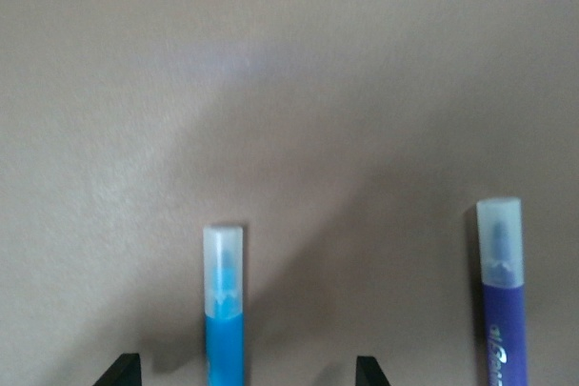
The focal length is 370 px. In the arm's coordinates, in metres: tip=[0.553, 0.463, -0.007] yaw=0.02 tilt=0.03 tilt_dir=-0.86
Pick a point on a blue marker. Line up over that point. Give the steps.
Blue marker: at (499, 214)
Going straight down, the gripper lands at: (252, 364)
Offset right in the image ≈ 0.101 m
Offset up in the image ≈ 0.066 m
Image right, in the arm's axes = (cos(yaw), sin(yaw)) = (cos(0.02), sin(0.02)) = (1.000, 0.020)
Image up, in the arm's axes = (-sin(yaw), cos(yaw)) = (-0.020, 1.000)
Move = offset right * image right + offset up * image up = 0.101 * (1.000, 0.020) + 0.066 * (-0.020, 1.000) = (0.100, 0.068) m
Goal = tip + move = (0.553, 0.463) + (0.100, 0.068) = (0.653, 0.531) m
Distance to move = sqrt(0.100^2 + 0.068^2) = 0.121 m
Lined up to begin with (within 0.02 m)? 0.121 >= 0.02, so no
